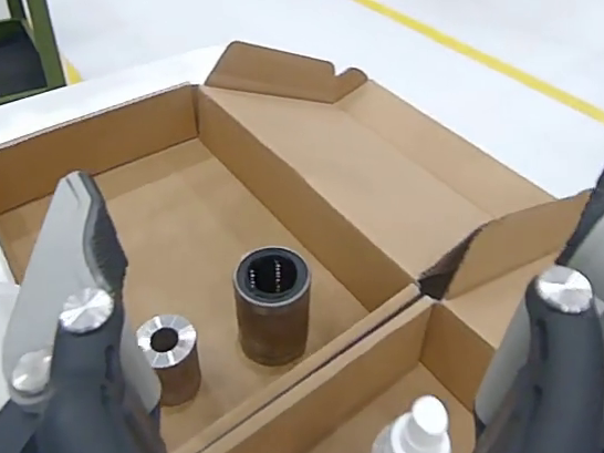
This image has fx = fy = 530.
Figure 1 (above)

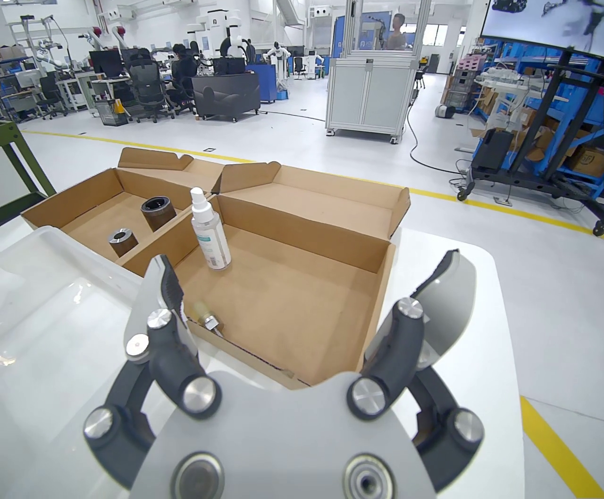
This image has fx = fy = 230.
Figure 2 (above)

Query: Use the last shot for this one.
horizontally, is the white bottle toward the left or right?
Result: Left
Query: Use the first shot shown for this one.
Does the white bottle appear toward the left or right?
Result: Right
